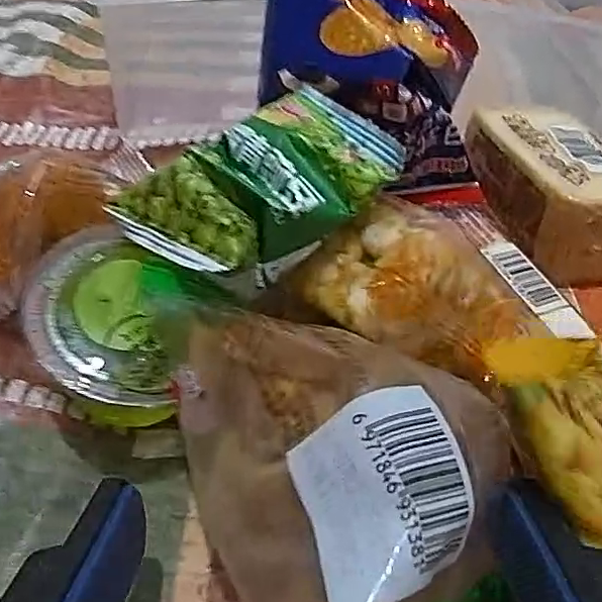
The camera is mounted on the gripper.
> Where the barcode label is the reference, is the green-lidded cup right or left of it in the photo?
left
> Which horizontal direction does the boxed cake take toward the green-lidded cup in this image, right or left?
left
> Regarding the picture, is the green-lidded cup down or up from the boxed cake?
down
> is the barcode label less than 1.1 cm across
no
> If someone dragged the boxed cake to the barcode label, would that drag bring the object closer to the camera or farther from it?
closer
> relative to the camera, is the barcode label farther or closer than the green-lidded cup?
closer
